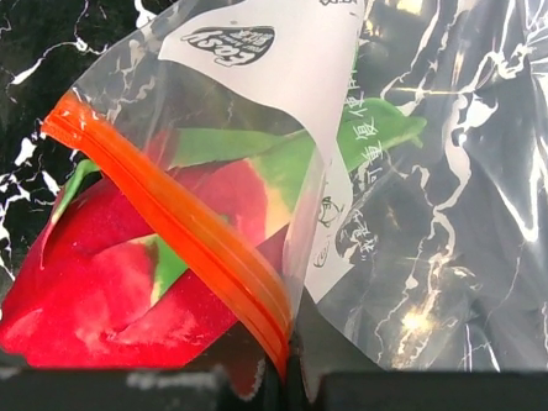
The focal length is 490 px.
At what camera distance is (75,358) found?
16.1 cm

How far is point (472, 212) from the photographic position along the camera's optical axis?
0.261m

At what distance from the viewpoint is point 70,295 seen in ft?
0.531

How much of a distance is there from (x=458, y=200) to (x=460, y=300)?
2.21 inches

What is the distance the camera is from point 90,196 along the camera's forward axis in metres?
0.171

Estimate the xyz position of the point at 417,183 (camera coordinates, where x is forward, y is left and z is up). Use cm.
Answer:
(25.8, -7.7, 1.2)

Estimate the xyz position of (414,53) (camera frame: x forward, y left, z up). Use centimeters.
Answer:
(25.2, -7.3, 7.9)

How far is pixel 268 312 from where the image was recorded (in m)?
0.107

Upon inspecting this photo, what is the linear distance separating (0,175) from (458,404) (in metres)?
0.267

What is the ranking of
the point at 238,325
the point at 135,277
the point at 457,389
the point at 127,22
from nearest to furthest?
the point at 457,389 → the point at 238,325 → the point at 135,277 → the point at 127,22

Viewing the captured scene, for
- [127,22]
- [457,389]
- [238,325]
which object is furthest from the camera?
[127,22]

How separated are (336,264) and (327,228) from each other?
0.020 m

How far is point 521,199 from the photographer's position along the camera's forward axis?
26.1 centimetres

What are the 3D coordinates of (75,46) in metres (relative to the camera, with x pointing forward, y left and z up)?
(0.246, 0.099, 0.079)

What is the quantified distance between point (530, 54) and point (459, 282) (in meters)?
0.127

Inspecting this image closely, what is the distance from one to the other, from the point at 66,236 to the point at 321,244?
13.3 centimetres

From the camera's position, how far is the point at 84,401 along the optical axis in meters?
0.033

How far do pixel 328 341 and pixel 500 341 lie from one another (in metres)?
0.217

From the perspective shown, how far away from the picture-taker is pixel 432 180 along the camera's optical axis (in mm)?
258

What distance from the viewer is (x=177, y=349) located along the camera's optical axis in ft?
0.502

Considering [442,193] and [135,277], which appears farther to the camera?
[442,193]

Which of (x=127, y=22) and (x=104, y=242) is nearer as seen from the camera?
(x=104, y=242)
